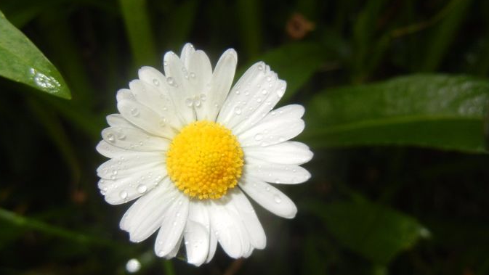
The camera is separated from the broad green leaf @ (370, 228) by 5.2 in.
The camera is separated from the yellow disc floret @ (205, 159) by 4.2 in.
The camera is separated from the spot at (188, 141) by 4.2 in.
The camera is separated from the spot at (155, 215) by 4.2 in.
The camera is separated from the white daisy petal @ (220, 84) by 4.2 in.
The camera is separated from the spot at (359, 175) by 6.4 in.
